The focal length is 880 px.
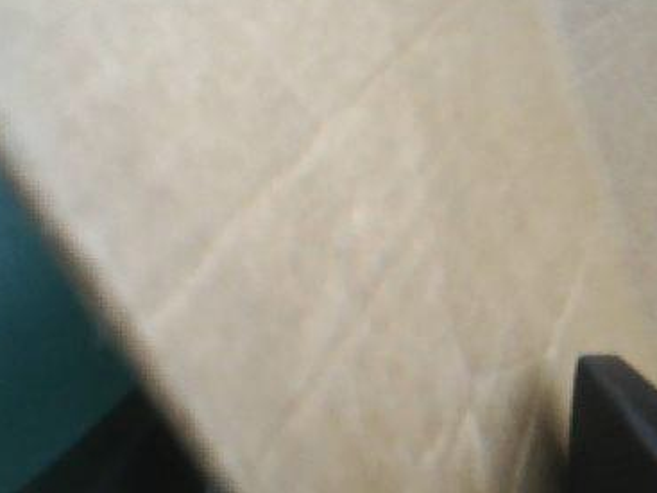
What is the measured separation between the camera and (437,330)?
0.354 ft

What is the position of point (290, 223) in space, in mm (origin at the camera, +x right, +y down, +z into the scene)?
(-4, -2, 89)

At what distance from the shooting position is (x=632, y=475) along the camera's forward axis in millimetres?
95

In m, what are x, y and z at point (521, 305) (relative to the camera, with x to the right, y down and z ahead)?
(0.028, 0.009, 0.129)

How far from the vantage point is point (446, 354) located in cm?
10.8

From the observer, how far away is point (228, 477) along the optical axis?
0.077m

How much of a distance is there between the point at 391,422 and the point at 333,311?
0.57 inches

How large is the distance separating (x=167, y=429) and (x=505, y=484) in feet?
0.141

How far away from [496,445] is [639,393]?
0.020 meters

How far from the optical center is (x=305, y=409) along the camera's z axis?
0.086 metres

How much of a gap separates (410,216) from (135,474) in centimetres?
4.3

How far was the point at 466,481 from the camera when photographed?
0.107 meters

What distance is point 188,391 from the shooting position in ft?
0.246

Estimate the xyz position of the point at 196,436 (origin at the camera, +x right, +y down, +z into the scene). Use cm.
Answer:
(-1.1, 1.6, 7.6)

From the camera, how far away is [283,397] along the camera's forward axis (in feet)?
0.275

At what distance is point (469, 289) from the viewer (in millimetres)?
117
